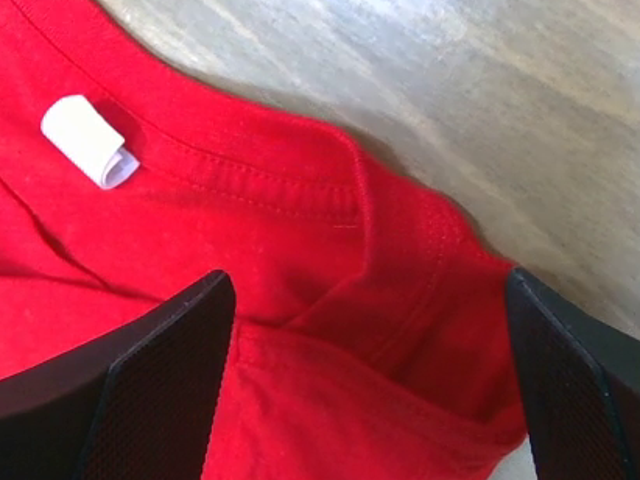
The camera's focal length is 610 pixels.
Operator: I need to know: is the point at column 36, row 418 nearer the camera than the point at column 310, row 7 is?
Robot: Yes.
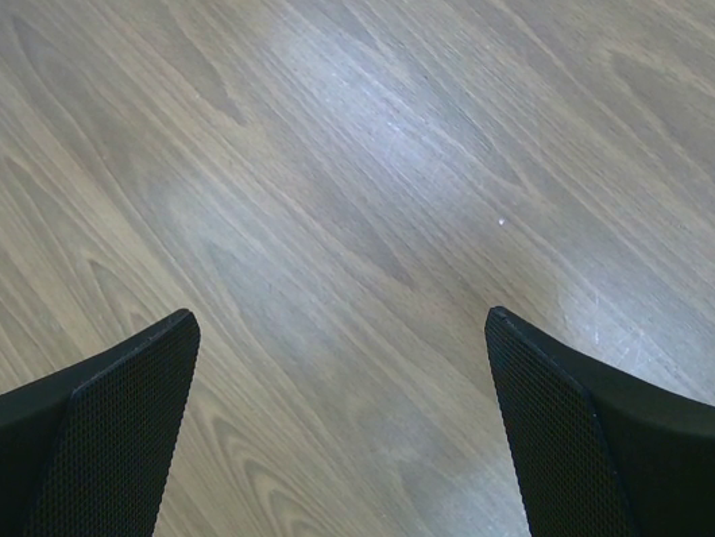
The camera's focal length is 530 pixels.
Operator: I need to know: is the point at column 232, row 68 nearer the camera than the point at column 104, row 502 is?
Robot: No.
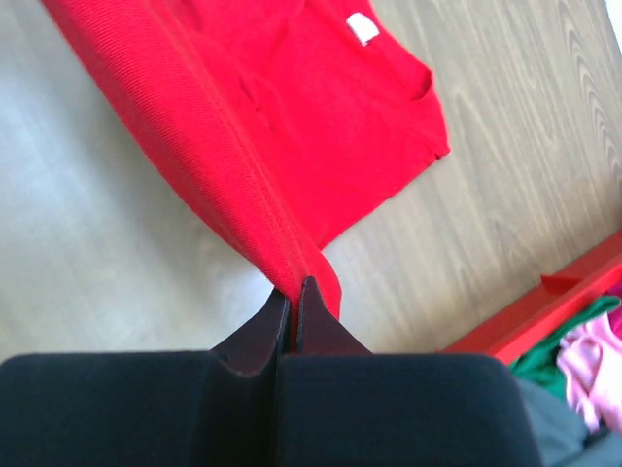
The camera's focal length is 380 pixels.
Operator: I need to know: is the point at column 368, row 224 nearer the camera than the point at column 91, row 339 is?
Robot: No.
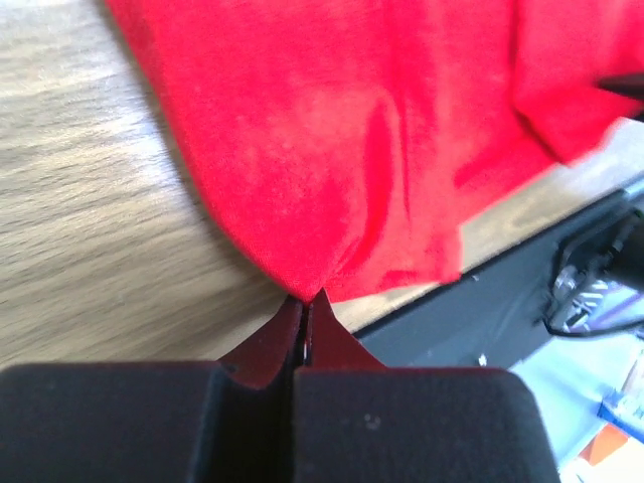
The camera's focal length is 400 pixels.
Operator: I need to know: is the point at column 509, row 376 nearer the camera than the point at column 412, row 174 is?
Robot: Yes.
